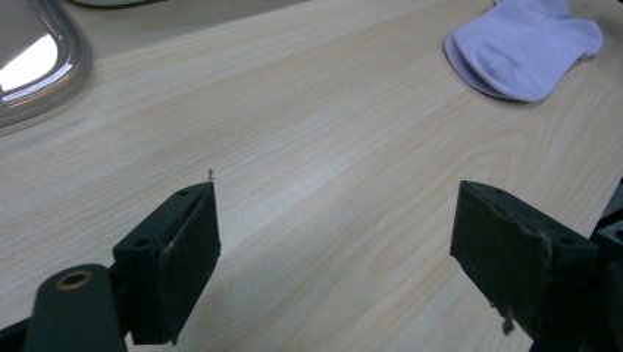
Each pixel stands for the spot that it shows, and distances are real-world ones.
The vector from point (165, 72) to point (465, 41) has a length of 21 centimetres.
From point (375, 56) to point (221, 324) it is 19 centimetres.
Along the camera's viewing axis, point (127, 99) is 15 centimetres out.
The distance from the camera to point (221, 324) is 11 centimetres.
Point (203, 148) and point (550, 119) sit about 24 centimetres from each other.
Point (375, 56) is at a depth of 22 centimetres.
Between point (203, 148) and point (550, 119), the object deeper in the scene is point (550, 119).
